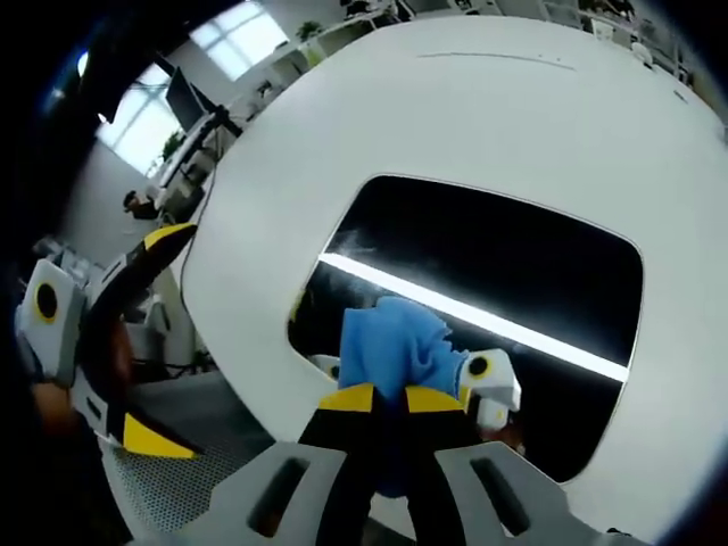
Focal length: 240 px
<question>Say whether the spot at (269, 145) sits closer to the lens than the spot at (367, 241) does. Write 1 for yes and 0 for no.</question>
<answer>0</answer>
<question>Depth estimate for the spot at (215, 330), please.</question>
<answer>22.7 centimetres</answer>
<question>Tell me the distance between the camera and the spot at (559, 165).</question>
<answer>13.8 centimetres</answer>
